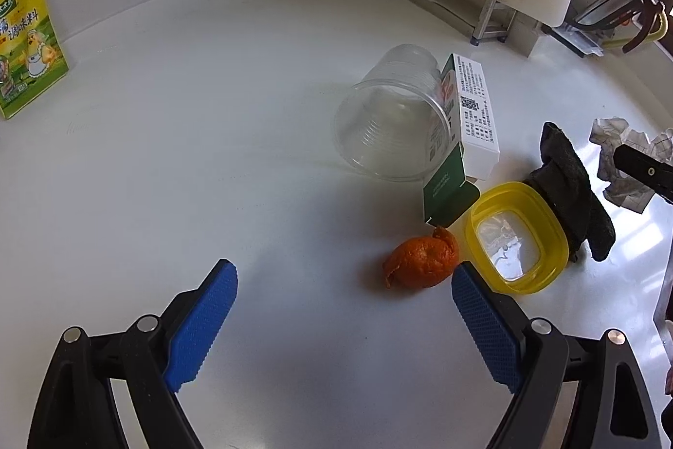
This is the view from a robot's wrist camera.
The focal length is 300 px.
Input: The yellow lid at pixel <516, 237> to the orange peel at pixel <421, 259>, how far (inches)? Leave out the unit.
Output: 3.4
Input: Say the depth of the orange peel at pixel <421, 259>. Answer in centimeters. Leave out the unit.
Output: 13.9
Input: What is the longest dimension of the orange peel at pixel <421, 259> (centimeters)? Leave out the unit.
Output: 4.1
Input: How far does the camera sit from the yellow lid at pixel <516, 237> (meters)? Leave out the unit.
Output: 0.176
